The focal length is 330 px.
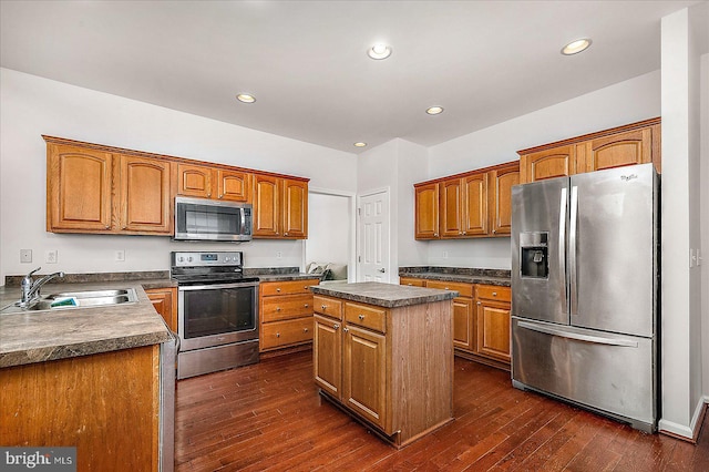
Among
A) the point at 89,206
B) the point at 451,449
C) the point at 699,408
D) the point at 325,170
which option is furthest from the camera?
the point at 325,170

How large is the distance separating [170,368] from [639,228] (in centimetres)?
294

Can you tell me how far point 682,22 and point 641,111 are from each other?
952 millimetres

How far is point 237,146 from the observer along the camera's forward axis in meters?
4.16

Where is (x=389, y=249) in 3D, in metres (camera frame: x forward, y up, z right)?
(4.61, -0.20, 0.49)

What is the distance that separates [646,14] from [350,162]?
12.2 ft

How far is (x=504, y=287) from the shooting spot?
3.29 metres

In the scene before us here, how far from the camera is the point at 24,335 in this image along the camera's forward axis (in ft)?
3.68

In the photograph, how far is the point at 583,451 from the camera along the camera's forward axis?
6.57 ft

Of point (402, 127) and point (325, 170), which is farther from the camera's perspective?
point (325, 170)

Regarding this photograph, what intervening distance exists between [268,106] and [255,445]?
3154mm

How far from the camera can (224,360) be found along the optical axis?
132 inches

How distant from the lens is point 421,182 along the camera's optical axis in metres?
4.80

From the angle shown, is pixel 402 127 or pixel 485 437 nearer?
pixel 485 437

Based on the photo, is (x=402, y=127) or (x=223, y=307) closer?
(x=223, y=307)

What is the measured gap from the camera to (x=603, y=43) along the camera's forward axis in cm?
248

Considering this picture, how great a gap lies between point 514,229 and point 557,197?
45 centimetres

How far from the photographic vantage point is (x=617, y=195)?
2.35 m

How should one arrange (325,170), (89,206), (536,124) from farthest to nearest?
(325,170), (536,124), (89,206)

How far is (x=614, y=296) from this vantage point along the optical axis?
7.71 feet

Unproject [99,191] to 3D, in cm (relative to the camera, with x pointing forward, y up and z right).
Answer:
(300, 41, -235)

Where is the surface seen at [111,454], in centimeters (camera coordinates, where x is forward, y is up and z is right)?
(110, -74, -82)

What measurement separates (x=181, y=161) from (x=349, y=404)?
2900mm
